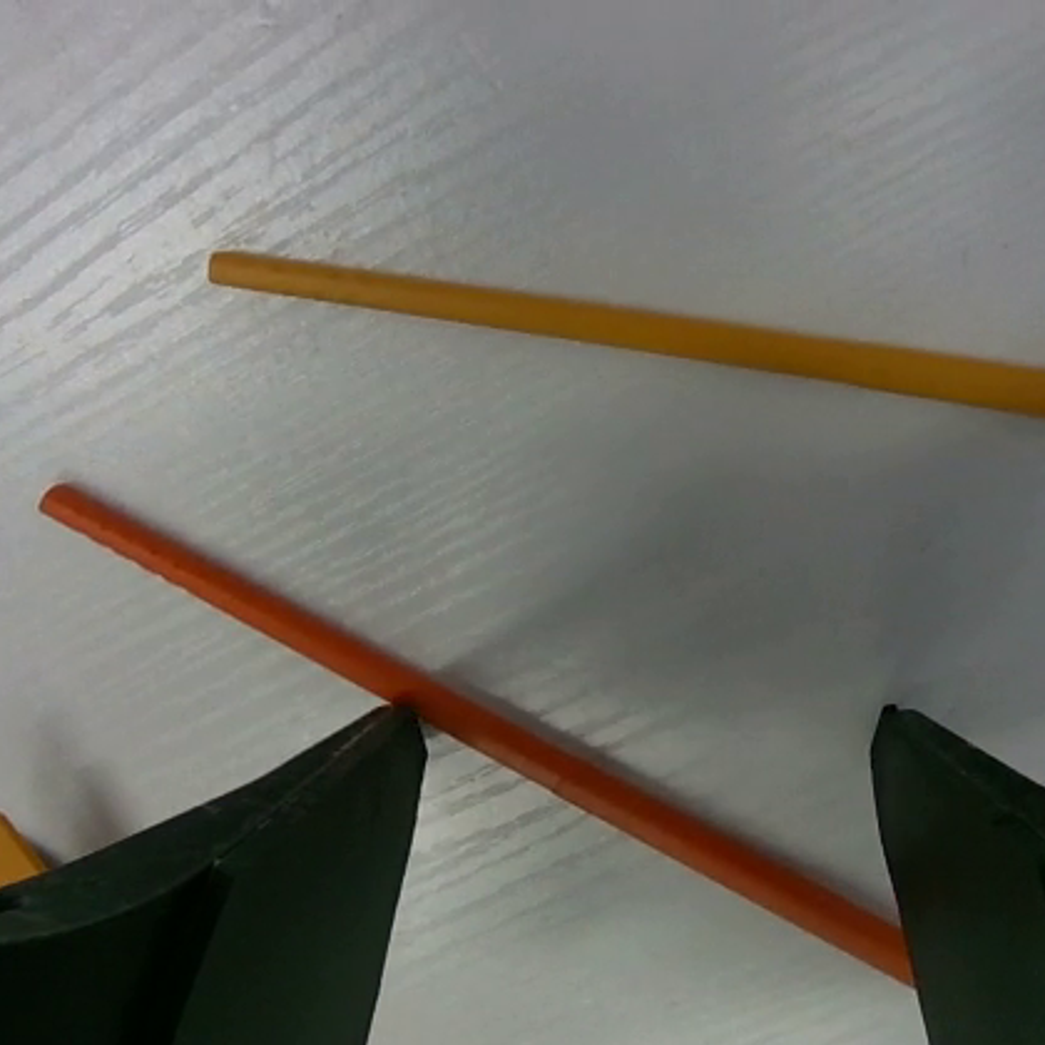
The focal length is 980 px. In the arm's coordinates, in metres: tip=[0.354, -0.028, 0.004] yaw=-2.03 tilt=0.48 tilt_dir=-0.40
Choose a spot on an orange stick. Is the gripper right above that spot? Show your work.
Orange stick: pixel (536, 757)
Going straight down, the gripper lands at: (641, 726)
Gap right in the picture ≈ -0.016 m
Gap up in the picture ≈ -0.006 m
Picture right, in the arm's axes = (cos(yaw), sin(yaw)) = (cos(-2.03), sin(-2.03)) = (-0.443, -0.896)
Picture up, in the arm's axes = (-sin(yaw), cos(yaw)) = (0.896, -0.443)
Move = gap right × picture right + gap up × picture up = -0.016 × (-0.443, -0.896) + (-0.006) × (0.896, -0.443) = (0.002, 0.017) m
Goal = tip + move = (0.354, -0.028) + (0.002, 0.017) = (0.356, -0.011) m
Distance to move = √(0.002² + 0.017²) = 0.017 m
Lined up (within 0.02 m)? 0.017 < 0.02, so yes
